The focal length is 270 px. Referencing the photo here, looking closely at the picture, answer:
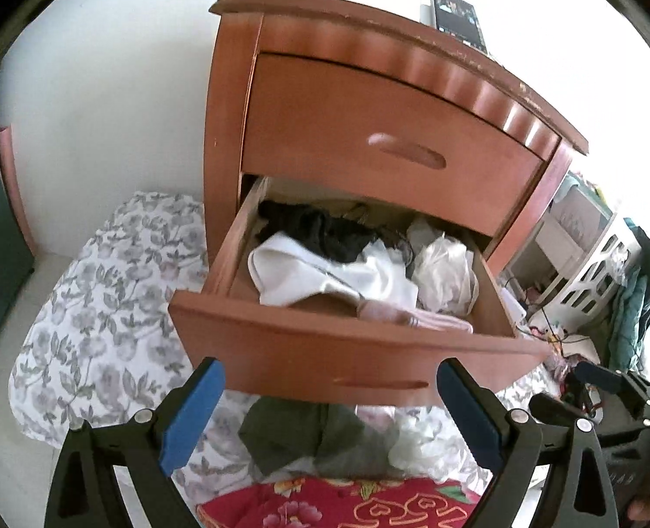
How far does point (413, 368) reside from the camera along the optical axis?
0.692 ft

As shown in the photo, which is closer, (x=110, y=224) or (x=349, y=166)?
(x=349, y=166)

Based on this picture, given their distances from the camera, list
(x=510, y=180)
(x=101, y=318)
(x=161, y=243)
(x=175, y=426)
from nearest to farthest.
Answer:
(x=175, y=426) → (x=510, y=180) → (x=101, y=318) → (x=161, y=243)

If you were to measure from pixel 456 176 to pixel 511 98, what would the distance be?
0.132m

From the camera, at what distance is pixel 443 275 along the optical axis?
35.6cm

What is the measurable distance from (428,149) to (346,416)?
1.117 ft

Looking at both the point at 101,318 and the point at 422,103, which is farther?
the point at 101,318

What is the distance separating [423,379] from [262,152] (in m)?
0.301

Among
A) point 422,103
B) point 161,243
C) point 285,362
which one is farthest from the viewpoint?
point 161,243

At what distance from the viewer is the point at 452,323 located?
236mm

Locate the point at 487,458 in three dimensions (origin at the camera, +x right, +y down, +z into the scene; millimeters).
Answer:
(52, 60, 55)

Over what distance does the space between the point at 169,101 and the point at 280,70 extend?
1.752 feet

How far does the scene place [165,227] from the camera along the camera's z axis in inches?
23.41

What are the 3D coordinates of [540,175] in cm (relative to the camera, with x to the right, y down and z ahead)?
(29.9, -13.2, 26.9)

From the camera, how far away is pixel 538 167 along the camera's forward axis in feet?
0.863

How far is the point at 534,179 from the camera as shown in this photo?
277 mm

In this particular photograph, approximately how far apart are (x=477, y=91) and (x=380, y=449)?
440 mm

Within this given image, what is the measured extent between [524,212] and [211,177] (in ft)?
1.423

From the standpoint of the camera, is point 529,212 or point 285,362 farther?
point 529,212

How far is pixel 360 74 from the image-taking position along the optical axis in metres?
0.223

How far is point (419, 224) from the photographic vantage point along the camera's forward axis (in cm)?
42.3

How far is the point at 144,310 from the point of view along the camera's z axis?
1.383 feet

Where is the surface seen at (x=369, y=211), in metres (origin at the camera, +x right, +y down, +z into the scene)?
(0.076, -0.092, 0.453)
